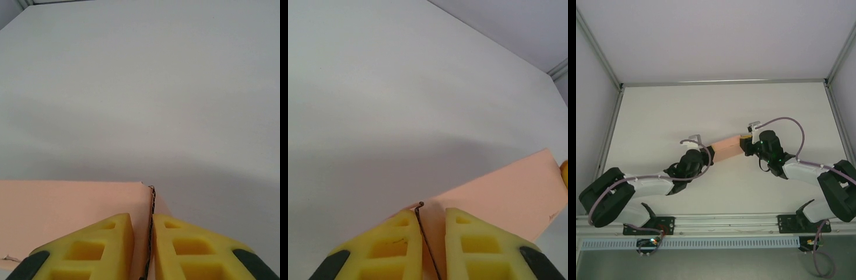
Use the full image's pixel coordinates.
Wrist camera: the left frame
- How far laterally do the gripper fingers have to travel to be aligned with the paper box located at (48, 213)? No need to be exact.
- 5 cm left
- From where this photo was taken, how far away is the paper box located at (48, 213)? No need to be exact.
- About 11 cm
